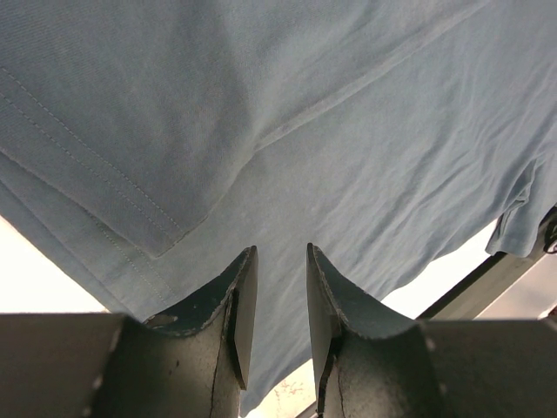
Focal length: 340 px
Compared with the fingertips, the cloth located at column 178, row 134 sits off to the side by 44 mm left.
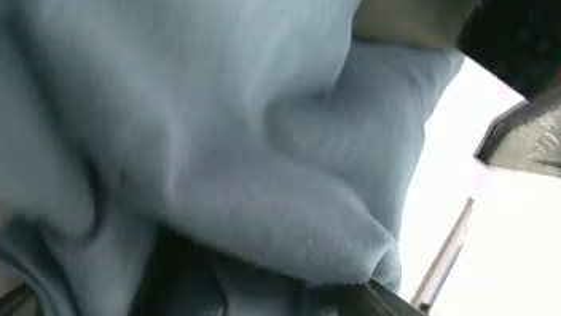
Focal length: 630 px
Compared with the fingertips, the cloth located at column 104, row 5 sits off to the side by 15 mm left.
